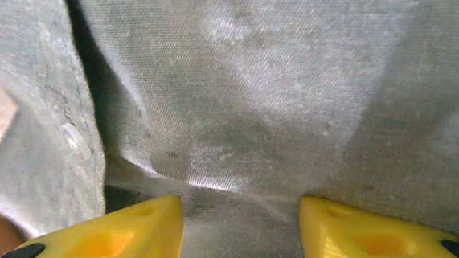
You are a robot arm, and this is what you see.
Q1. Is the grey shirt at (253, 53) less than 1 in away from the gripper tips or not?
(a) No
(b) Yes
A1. (a)

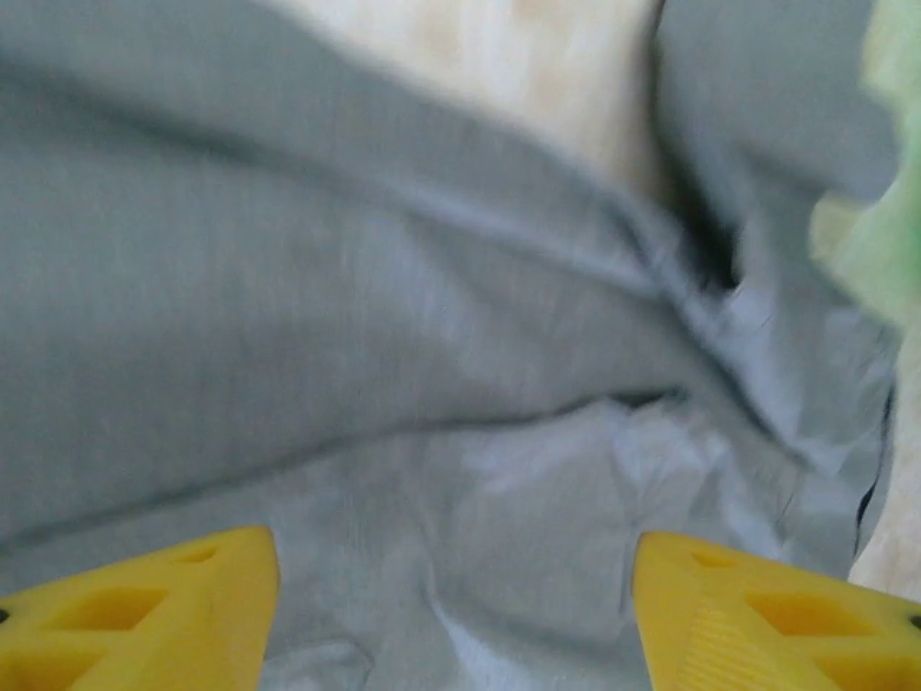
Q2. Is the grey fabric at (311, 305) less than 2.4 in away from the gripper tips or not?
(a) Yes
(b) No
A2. (b)

